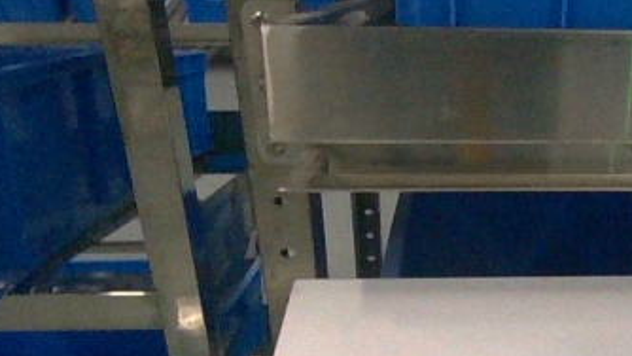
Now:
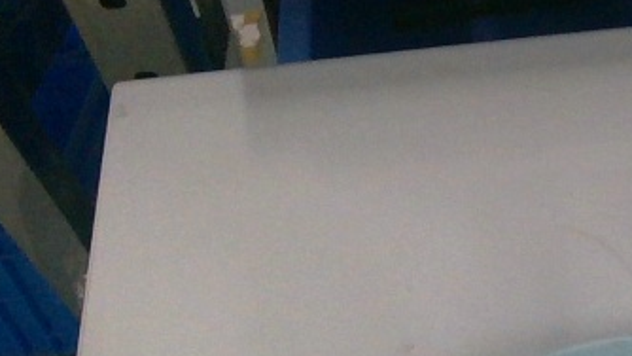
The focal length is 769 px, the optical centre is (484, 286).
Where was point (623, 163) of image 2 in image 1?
[561, 334]
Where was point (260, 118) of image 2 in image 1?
[368, 301]
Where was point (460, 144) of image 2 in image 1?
[473, 320]
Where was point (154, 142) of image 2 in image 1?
[310, 306]
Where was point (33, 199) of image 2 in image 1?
out of view
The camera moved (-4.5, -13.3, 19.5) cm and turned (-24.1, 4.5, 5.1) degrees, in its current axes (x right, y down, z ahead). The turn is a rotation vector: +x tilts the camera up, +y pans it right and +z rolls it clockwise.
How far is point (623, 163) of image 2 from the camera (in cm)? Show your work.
Match in image 1: (561, 334)
Lens distortion: small
With the camera's turn undone = (561, 334) rotated by (24.1, -4.5, -5.1) degrees = (492, -6)
Shift in y = -6 - 163 = -169 px
Pixels from centre = -6 - 286 = -292 px
Depth = (focal length × move down - pixels from centre × move ahead) / shift = (769 × (-13.3) - (-292) × 19.5) / (-169) = (-10227.7 - (-5694)) / (-169) = -4533.7 / (-169) = 26.8 cm
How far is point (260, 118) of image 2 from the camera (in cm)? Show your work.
Match in image 1: (368, 301)
Lens distortion: small
With the camera's turn undone = (368, 301) rotated by (24.1, -4.5, -5.1) degrees = (279, -28)
Shift in y = -28 - 118 = -146 px
Pixels from centre = -28 - 286 = -314 px
Depth = (focal length × move down - pixels from centre × move ahead) / shift = (769 × (-13.3) - (-314) × 19.5) / (-146) = (-10227.7 - (-6123)) / (-146) = -4104.7 / (-146) = 28.1 cm
